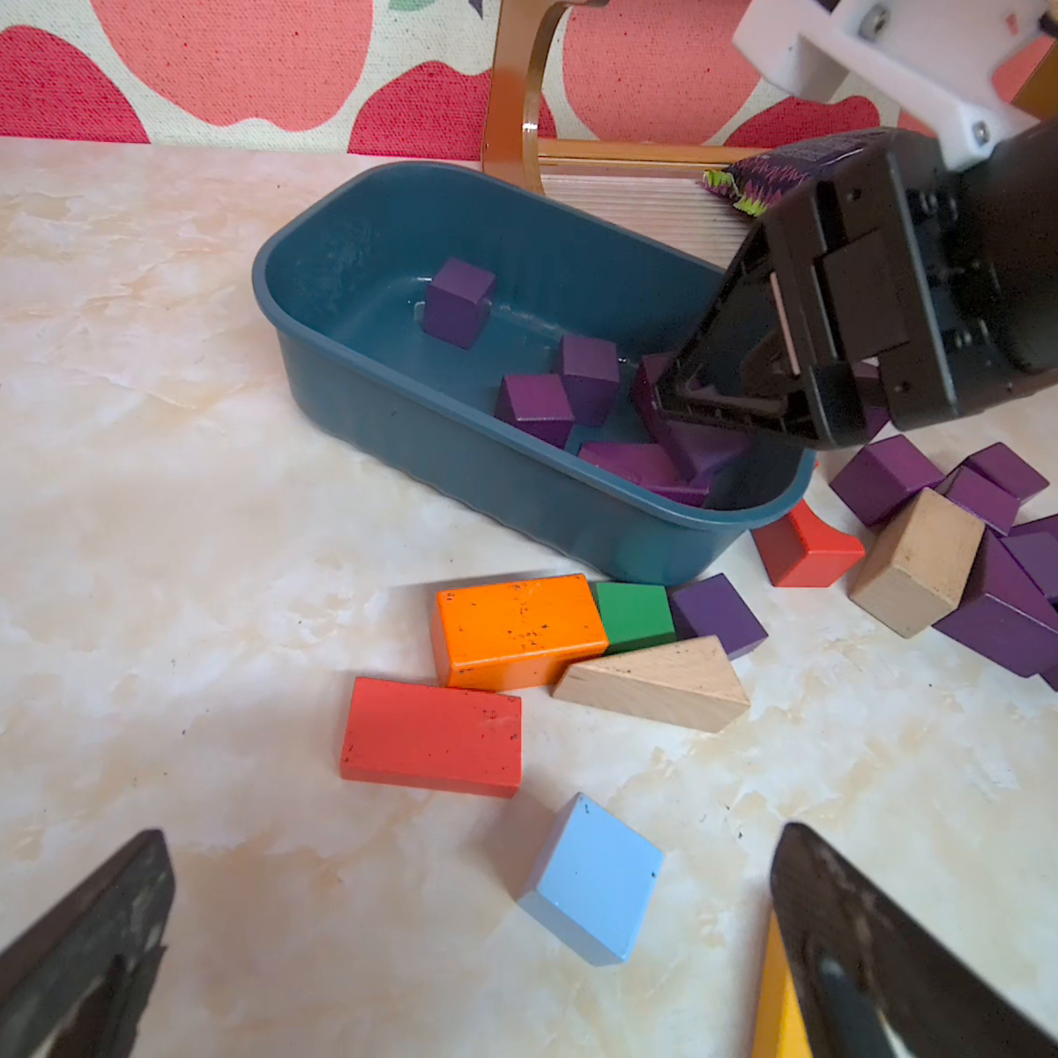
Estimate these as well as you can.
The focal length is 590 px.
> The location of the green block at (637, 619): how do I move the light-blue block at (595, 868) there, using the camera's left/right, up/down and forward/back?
Right: 30 millimeters, up: 57 millimeters, forward: 64 millimeters.
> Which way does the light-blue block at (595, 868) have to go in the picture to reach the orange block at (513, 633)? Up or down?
Up.
